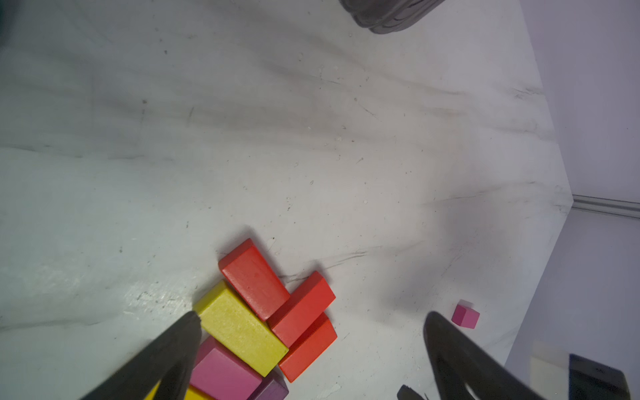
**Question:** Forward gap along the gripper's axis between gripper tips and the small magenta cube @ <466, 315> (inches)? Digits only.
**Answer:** 7.5

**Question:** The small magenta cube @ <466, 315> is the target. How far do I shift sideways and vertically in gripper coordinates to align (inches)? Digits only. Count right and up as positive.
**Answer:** [10.0, -9.8]

